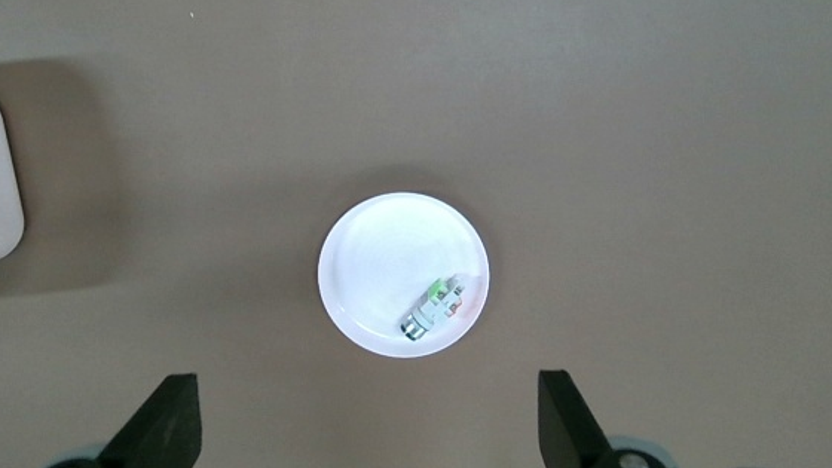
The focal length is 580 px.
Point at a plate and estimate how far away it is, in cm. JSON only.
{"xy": [395, 244], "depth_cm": 62.8}
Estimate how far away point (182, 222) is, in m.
0.636
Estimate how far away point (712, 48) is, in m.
0.596
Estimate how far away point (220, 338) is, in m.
0.653
